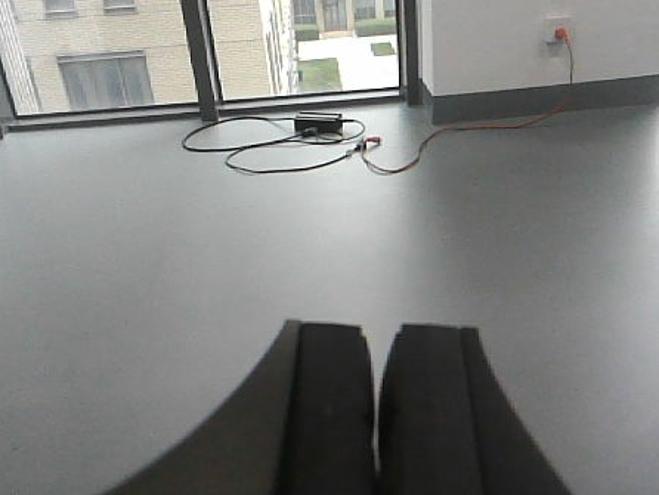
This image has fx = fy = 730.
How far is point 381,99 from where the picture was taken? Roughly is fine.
9 ft
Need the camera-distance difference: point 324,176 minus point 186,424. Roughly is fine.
3 ft
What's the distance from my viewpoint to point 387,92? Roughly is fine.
9 ft
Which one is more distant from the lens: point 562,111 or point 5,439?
point 562,111
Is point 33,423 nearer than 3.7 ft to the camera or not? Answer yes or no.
no
